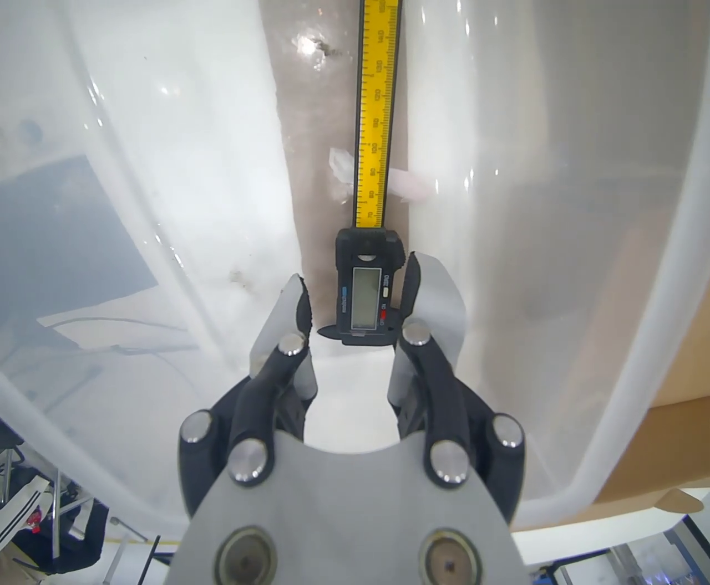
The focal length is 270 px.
<question>From the camera's point of view, how much farther is the spot at x=324, y=376 than the spot at x=147, y=111?
Options: 41 millimetres | 82 millimetres</question>
<answer>82 millimetres</answer>
<question>The caliper at x=374, y=109 to the spot at x=147, y=111, how far?
Options: 29 millimetres | 106 millimetres | 203 millimetres | 55 millimetres</question>
<answer>106 millimetres</answer>
<question>What's the distance between the spot at x=233, y=170 and the spot at x=299, y=191?
Options: 34 millimetres | 63 millimetres</question>
<answer>34 millimetres</answer>
<question>Please compute the straight-line distance between the spot at x=440, y=380 and the spot at x=156, y=84.
Options: 796 millimetres | 1738 millimetres | 167 millimetres | 365 millimetres</question>
<answer>167 millimetres</answer>
<question>Need to know if the caliper at x=374, y=109 is further from the camera than the spot at x=440, y=380.
Options: No | Yes</question>
<answer>Yes</answer>
<question>From the camera's point of view, is the spot at x=299, y=191 more than 300 millimetres away?
Options: Yes | No</question>
<answer>No</answer>
<question>What's the range from the camera to the spot at x=228, y=272?
Options: 337 millimetres | 73 millimetres | 157 millimetres</question>
<answer>157 millimetres</answer>
<question>Where along the depth axis is the spot at x=156, y=84, counting from the camera?
Options: 28 millimetres | 111 millimetres | 14 millimetres | 56 millimetres</question>
<answer>111 millimetres</answer>
